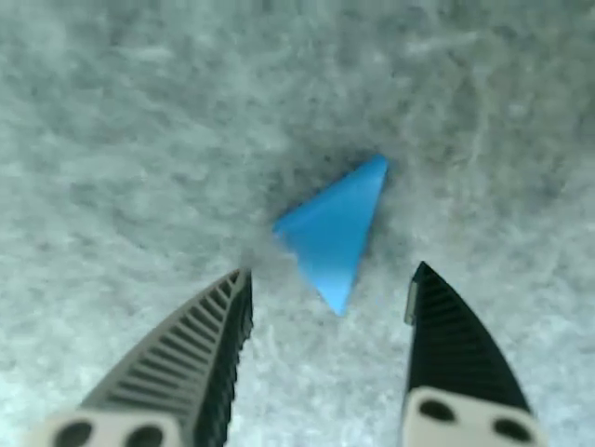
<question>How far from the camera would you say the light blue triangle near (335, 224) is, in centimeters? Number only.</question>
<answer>11.6</answer>
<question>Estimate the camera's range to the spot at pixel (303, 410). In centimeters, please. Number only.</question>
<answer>15.5</answer>
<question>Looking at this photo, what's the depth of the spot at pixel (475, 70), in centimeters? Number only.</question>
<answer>10.9</answer>
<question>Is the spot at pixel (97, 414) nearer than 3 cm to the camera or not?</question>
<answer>Nope</answer>
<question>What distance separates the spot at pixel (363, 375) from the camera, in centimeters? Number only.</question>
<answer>14.9</answer>
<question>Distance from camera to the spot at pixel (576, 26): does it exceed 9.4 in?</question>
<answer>Nope</answer>
